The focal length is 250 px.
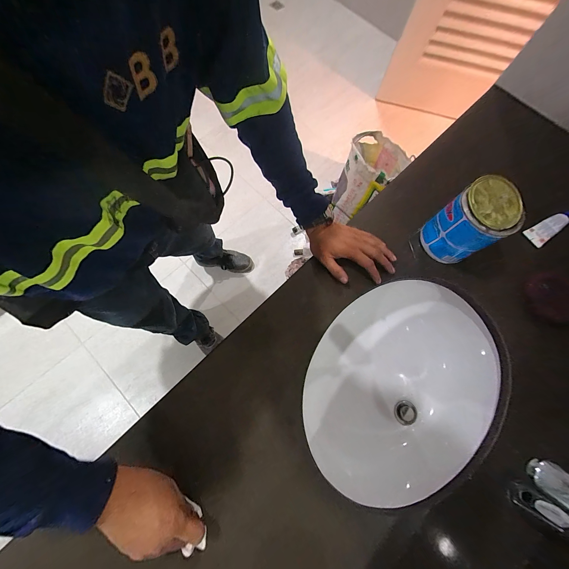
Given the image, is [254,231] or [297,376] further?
[254,231]

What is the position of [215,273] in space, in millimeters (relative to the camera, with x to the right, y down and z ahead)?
(-374, -60, 1340)

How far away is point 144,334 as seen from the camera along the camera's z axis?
49.66 inches

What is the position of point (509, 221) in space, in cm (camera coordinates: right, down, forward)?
(37.3, -10.4, 40.9)

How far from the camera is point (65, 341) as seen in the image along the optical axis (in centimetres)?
121.3

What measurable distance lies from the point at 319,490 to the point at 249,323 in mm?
293

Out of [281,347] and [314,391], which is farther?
[314,391]

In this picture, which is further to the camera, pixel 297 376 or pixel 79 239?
pixel 297 376

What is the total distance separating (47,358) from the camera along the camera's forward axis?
1.163m

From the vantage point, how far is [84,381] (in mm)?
1154

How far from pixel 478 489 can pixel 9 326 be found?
1936 mm

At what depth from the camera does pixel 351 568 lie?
362 mm

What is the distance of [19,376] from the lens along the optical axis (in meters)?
1.095

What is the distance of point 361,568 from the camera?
1.184ft

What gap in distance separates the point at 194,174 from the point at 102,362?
1.223 metres

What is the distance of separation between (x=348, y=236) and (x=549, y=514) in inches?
20.46

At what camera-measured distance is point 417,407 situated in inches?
23.93

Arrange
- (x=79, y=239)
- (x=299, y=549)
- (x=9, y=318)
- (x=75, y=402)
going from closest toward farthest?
1. (x=79, y=239)
2. (x=299, y=549)
3. (x=75, y=402)
4. (x=9, y=318)

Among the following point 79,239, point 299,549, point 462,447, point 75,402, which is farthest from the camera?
point 75,402

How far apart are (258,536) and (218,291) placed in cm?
105.3

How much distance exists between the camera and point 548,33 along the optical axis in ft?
1.702

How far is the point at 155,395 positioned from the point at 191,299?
48.2 cm

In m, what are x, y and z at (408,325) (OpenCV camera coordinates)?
(0.316, 0.103, 0.627)
